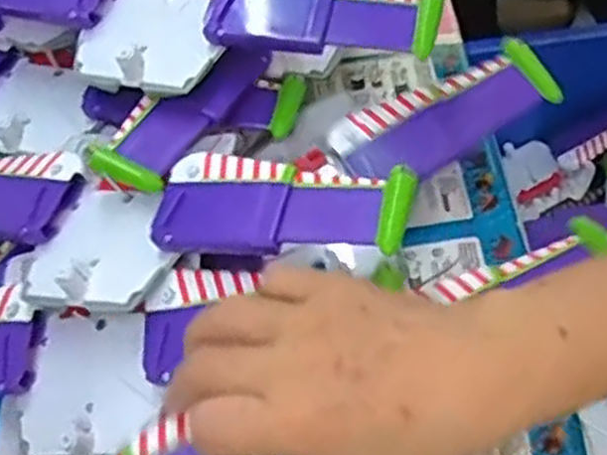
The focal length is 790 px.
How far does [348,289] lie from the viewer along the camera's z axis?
314 mm

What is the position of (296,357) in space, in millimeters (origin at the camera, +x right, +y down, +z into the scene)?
(-3, 48, 296)

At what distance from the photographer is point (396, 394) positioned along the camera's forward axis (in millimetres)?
288

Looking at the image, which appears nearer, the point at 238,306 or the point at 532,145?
the point at 238,306

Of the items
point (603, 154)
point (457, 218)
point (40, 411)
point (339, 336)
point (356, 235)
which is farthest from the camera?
point (603, 154)

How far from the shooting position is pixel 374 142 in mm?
415

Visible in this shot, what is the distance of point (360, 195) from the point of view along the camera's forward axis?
1.125 ft

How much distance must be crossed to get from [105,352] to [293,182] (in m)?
0.122

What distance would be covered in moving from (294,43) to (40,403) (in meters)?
0.215

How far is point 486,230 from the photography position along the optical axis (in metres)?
0.416

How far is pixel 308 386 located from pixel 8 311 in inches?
6.88

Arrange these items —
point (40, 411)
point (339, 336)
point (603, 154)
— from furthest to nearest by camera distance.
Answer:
point (603, 154) > point (40, 411) > point (339, 336)

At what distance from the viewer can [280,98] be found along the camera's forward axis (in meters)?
0.428

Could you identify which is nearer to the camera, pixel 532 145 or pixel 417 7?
pixel 417 7

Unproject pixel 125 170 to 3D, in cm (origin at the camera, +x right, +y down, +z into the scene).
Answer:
(-8.6, -2.8, 38.5)

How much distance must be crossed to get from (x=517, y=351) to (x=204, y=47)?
0.224 metres

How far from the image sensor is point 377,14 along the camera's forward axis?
0.399 meters

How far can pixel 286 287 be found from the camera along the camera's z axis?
12.62 inches

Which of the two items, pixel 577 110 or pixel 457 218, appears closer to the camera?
pixel 457 218

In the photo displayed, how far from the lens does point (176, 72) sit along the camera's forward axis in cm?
40.3

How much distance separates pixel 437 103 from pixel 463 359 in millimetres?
171

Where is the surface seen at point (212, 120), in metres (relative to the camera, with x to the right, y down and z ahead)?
(-0.047, -0.055, 0.408)

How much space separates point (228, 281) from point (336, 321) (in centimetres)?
7.6
